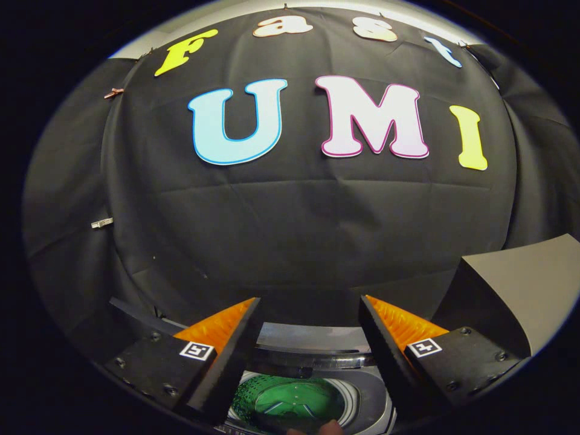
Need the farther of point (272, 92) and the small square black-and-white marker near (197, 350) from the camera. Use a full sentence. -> Depth comparison of point (272, 92) and the small square black-and-white marker near (197, 350): the farther is point (272, 92).
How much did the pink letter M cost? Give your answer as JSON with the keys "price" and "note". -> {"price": null, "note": "I can't tell what the letter cost from the photo."}
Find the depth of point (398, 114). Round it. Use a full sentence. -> The estimated depth of point (398, 114) from the camera is 45cm.
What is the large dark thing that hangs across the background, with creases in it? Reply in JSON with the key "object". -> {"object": "black cloth backdrop"}
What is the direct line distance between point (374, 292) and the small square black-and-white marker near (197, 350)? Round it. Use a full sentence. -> distance from point (374, 292) to the small square black-and-white marker near (197, 350) is roughly 68cm
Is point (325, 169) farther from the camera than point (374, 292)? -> No
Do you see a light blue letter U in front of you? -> Yes, there is.
